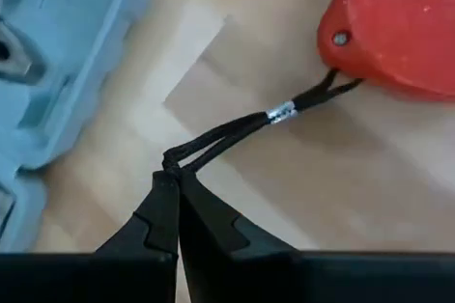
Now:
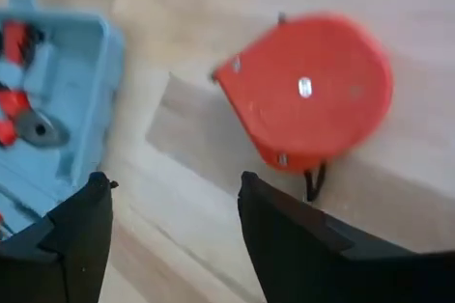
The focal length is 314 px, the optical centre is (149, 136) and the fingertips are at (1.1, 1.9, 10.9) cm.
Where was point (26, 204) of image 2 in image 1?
out of view
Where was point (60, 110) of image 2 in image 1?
[34, 27]
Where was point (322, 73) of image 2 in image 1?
out of view
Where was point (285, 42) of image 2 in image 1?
out of view
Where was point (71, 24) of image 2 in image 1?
out of view
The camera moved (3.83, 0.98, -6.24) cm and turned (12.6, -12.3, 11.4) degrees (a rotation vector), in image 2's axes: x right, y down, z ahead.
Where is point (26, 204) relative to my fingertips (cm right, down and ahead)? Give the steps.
Match in image 1: out of view, so can't triangulate
Depth by eye: about 23.4 cm
Right of the camera = (x - centre x) * depth / focal length = (26 - 149) * 23.4 / 314 = -9.2 cm
Down from the camera = (y - centre y) * depth / focal length = (204 - 136) * 23.4 / 314 = 5.1 cm
From the fingertips = (right, down, depth) - fingertips = (-9.2, 5.1, 23.4) - (1.1, 1.9, 10.9) = (-10.3, 3.2, 12.5) cm
Between the fingers? no
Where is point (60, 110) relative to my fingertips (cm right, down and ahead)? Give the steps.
Match in image 1: (34, 27)
Lens distortion: small
Without the rotation = (34, 27) rotated by (-12.6, 12.3, -11.4) degrees = (98, 119)
Shift in x = 98 - 60 = 38 px
Pixels from centre = 98 - 149 = -51 px
Depth = (focal length * move right - pixels from centre * move ahead) / shift = (314 * 3.83 - (-51) * (-6.24)) / 38 = (1202.62 - 318.24) / 38 = 884.38 / 38 = 23.3 cm
Right of the camera = (x - centre x) * depth / focal length = (60 - 149) * 23.3 / 314 = -6.6 cm
Down from the camera = (y - centre y) * depth / focal length = (110 - 136) * 23.3 / 314 = -1.9 cm
From the fingertips = (right, down, depth) - fingertips = (-6.6, -1.9, 23.3) - (1.1, 1.9, 10.9) = (-7.7, -3.8, 12.4) cm
Between the fingers? no
